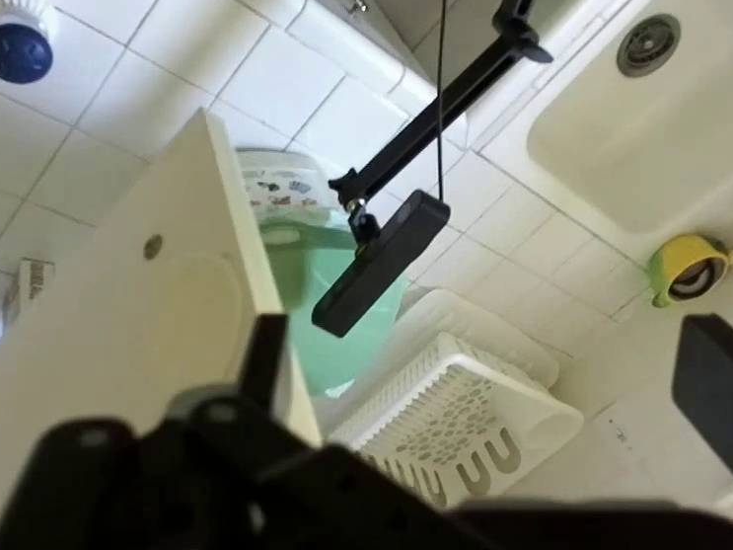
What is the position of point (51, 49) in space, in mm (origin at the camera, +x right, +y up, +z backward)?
(-311, 223, -705)

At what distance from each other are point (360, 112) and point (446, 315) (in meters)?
0.419

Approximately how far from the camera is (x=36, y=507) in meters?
0.092

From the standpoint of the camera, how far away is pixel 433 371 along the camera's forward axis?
1.113m

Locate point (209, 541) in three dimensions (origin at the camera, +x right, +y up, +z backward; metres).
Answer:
(-0.025, -0.042, -0.116)

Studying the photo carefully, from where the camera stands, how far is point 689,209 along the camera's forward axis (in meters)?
1.211

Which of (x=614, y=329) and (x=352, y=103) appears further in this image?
(x=614, y=329)

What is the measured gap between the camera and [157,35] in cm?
72.8

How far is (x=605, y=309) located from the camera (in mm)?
1323

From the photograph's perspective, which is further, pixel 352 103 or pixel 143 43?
pixel 352 103

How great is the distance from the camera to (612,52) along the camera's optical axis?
1078mm

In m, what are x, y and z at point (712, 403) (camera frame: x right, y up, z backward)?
(0.069, -0.026, -0.147)

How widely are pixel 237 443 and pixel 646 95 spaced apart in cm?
117.5

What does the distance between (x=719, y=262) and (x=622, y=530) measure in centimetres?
127.3

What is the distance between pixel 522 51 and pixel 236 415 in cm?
61.1

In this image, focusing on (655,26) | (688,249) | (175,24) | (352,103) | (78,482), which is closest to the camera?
(78,482)

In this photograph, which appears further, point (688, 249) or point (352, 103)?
point (688, 249)

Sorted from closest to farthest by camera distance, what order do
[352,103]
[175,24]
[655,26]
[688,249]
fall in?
[175,24] < [352,103] < [655,26] < [688,249]

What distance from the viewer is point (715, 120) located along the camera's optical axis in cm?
116.2

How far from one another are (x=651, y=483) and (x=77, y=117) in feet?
3.477

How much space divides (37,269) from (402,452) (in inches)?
30.67

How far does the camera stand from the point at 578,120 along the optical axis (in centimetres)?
114.4

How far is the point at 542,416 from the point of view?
53.31 inches
